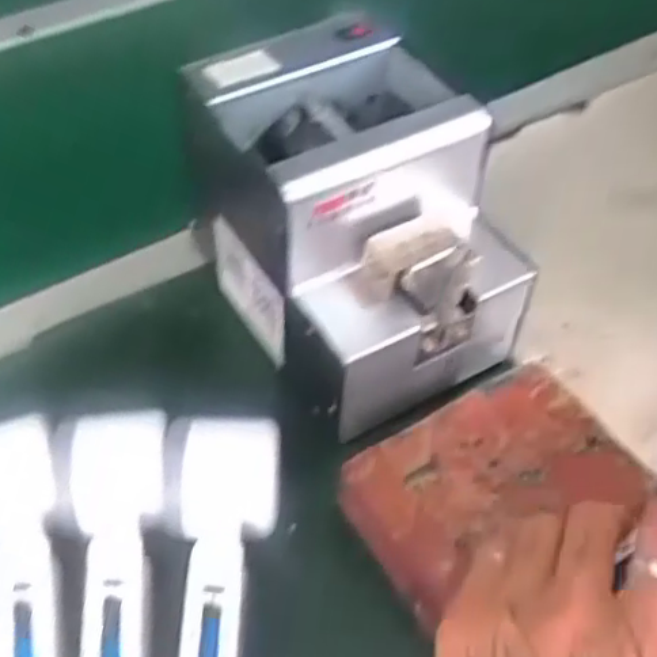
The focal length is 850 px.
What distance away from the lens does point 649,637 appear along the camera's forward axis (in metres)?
0.294

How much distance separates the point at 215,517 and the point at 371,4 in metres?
0.838

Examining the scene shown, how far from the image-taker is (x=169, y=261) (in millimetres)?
560

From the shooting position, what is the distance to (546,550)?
32.3cm

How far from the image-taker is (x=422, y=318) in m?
0.430

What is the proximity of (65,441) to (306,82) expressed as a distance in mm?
223

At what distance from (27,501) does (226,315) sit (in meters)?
0.163

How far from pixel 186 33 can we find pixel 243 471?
549 millimetres

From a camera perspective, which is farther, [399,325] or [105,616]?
[399,325]

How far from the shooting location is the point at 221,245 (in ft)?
1.605

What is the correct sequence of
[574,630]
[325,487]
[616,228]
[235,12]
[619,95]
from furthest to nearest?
[235,12] > [619,95] > [616,228] > [325,487] > [574,630]

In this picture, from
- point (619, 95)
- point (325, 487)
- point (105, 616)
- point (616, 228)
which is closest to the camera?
point (105, 616)

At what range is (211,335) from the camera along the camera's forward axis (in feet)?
1.666

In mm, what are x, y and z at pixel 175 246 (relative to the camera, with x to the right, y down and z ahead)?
(-101, -54, 559)

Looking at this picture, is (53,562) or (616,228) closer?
(53,562)

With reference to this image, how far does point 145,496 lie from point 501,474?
0.565 feet

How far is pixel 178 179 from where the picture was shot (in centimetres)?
98.8

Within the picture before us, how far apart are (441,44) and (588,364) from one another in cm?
90.7

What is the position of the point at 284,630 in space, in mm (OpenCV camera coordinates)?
(-21, 141, 401)

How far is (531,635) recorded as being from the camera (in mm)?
296

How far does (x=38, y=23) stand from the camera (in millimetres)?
757

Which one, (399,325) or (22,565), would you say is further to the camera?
(399,325)

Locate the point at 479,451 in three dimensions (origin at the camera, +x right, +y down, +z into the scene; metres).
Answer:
(0.075, 0.061, 0.427)
